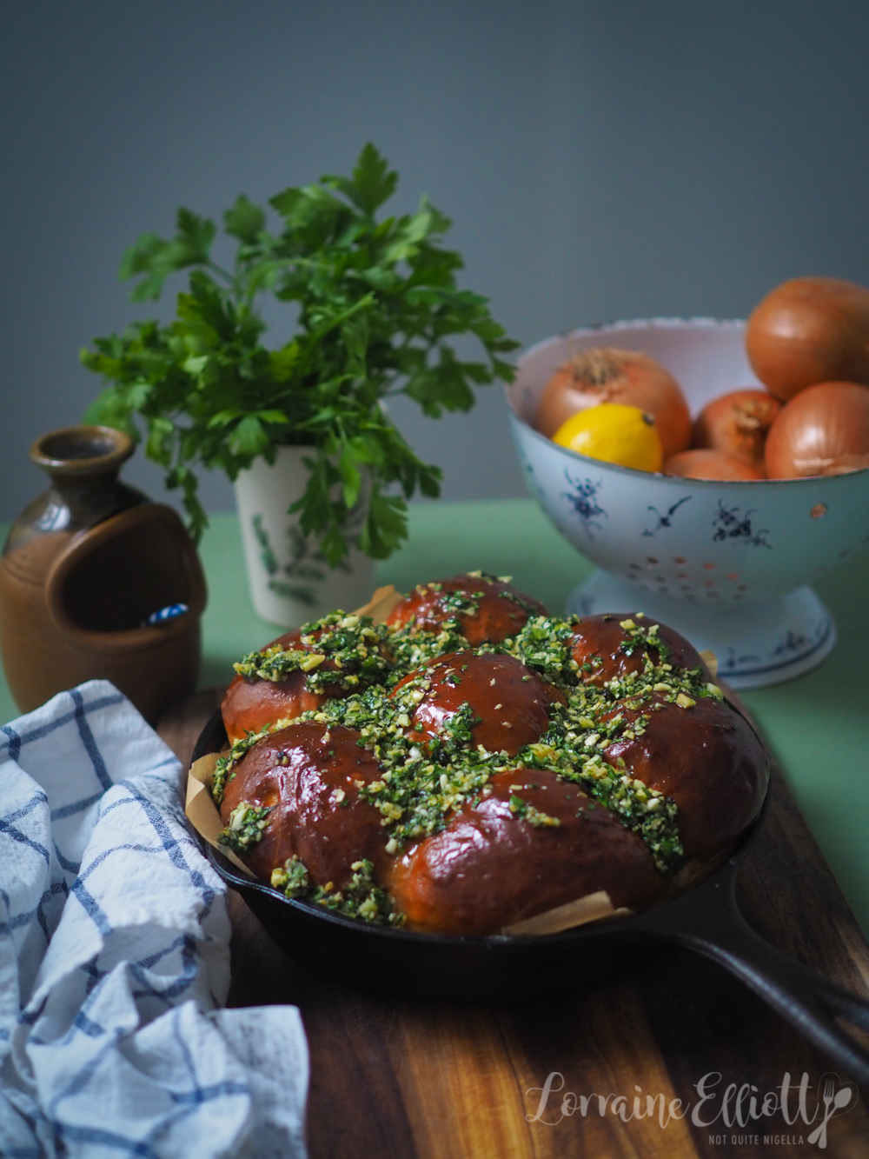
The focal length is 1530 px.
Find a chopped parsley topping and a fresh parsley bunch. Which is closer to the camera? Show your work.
Chopped parsley topping: pixel (468, 764), depth ≈ 68.4 cm
Fresh parsley bunch: pixel (321, 366), depth ≈ 86.9 cm
Compare the depths: 68.4 < 86.9
Answer: chopped parsley topping
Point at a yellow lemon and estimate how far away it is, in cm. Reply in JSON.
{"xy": [614, 436], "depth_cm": 86.9}
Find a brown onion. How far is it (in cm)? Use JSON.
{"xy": [619, 389], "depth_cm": 92.6}
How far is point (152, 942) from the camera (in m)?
0.660
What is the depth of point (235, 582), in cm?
100.7
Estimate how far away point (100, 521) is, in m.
0.817
